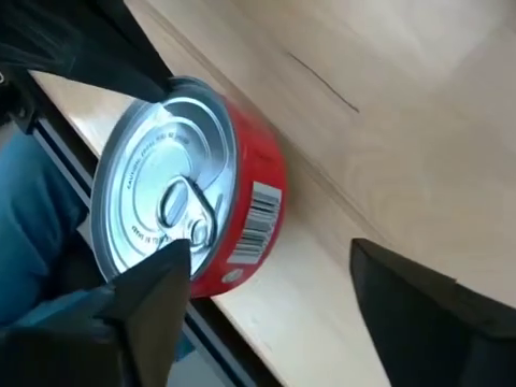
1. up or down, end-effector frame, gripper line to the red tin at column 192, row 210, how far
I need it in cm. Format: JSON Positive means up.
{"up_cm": 0.6}
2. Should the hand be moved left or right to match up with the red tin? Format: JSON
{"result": "left"}
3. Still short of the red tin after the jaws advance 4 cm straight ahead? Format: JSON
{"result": false}
